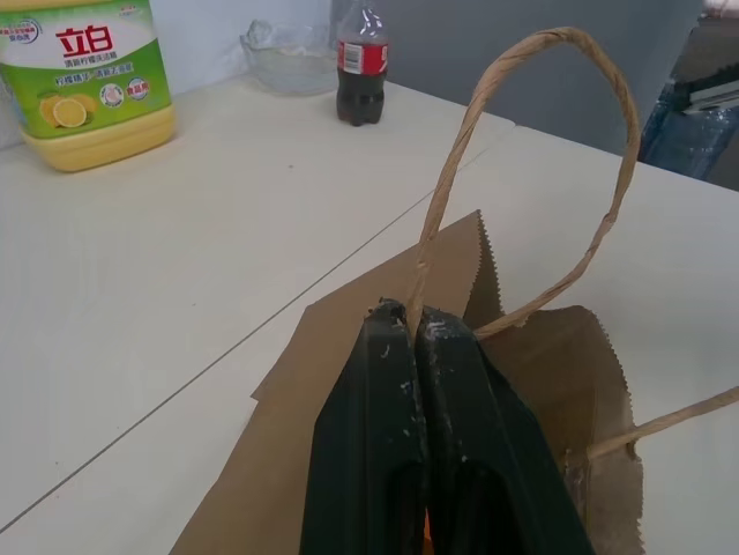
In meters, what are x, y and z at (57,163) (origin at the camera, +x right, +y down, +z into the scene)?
(-0.320, -0.117, 0.462)

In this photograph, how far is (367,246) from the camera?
40.3cm

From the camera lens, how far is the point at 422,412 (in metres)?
0.063

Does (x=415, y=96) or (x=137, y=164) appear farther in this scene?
(x=415, y=96)

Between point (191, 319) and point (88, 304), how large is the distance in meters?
0.080

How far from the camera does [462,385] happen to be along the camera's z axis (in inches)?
2.59

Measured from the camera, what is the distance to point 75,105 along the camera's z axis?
43.5cm

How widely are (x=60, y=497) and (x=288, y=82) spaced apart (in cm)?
56.5

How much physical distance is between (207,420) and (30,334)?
15.0 centimetres

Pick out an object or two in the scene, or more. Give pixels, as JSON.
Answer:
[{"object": "glass bowl", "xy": [289, 52]}]

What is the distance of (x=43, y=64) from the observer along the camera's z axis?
0.401 meters

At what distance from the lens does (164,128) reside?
51.7 cm

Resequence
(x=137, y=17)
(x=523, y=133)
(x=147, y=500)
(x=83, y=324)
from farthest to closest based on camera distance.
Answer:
(x=523, y=133)
(x=137, y=17)
(x=83, y=324)
(x=147, y=500)

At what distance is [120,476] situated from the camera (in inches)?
9.53

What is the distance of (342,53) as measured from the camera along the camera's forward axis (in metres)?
0.538

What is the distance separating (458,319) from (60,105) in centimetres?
49.4

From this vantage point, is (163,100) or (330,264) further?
(163,100)

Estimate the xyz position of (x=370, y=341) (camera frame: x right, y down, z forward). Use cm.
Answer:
(0.0, 1.0, 7.6)
